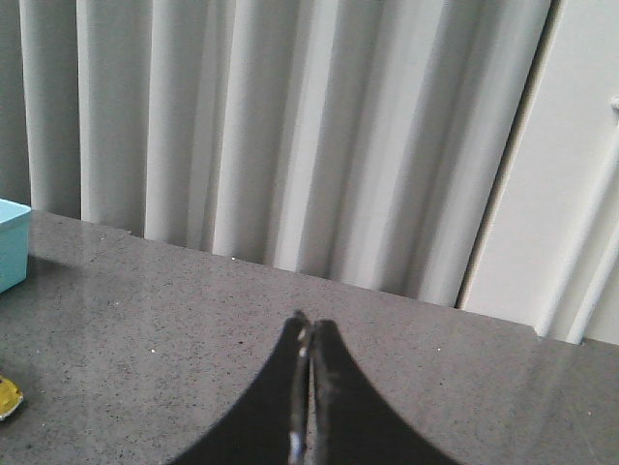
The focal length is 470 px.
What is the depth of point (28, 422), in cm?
44.1
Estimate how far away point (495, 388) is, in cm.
59.0
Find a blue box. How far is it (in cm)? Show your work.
Pixel: (14, 213)
Edges: (15, 203), (15, 284)
Size in the image = 284 − 203 = 81 px
Real size ≈ 10.5 cm
Depth = focal length × real size ÷ size in the image = 470 × 10.5 ÷ 81 = 60.9 cm
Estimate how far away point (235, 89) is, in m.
0.695
